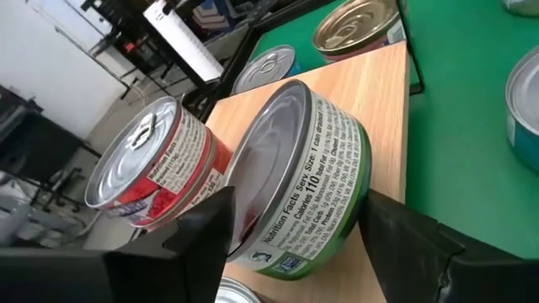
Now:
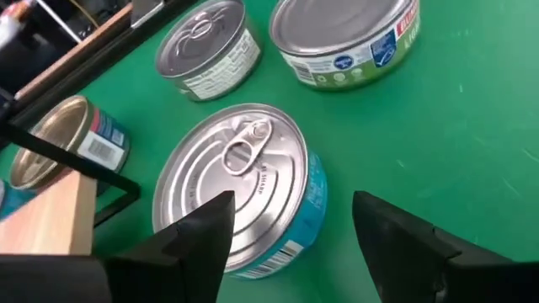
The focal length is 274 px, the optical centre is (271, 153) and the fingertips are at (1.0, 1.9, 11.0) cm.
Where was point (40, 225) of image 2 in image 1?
[360, 81]
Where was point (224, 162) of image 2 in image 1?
out of view
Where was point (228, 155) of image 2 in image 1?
out of view
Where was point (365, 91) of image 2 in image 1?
out of view
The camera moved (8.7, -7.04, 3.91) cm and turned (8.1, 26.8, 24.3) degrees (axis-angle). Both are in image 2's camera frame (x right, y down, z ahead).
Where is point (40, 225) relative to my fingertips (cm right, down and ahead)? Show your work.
In image 1: (360, 81)
Lens distortion: small
Without the rotation = (360, 81) rotated by (-8.1, -26.8, -24.3) degrees = (204, 119)
Disparity in x = 204 - 40 = 164 px
Pixels from centre = 204 - 271 = -67 px
Depth = (focal length * move right - pixels from centre * move ahead) / disparity = (274 * 8.7 - (-67) * 3.91) / 164 = (2383.8 - (-261.97)) / 164 = 2645.77 / 164 = 16.1 cm
Right of the camera ≈ -13.8 cm
Down from the camera ≈ 4.3 cm
From the fingertips = (right, down, depth) - fingertips = (-13.8, 4.3, 16.1) - (1.0, 1.9, 11.0) = (-14.8, 2.4, 5.1) cm
Between the fingers? no
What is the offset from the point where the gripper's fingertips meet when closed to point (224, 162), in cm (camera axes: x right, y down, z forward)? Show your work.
In image 1: out of view, so can't triangulate
Depth by eye ≈ 13.5 cm
Right of the camera = (x - centre x) * depth / focal length = (224 - 271) * 13.5 / 274 = -2.3 cm
Down from the camera = (y - centre y) * depth / focal length = (162 - 153) * 13.5 / 274 = 0.4 cm
From the fingertips = (right, down, depth) - fingertips = (-2.3, 0.4, 13.5) - (1.0, 1.9, 11.0) = (-3.3, -1.5, 2.5) cm
Between the fingers? no
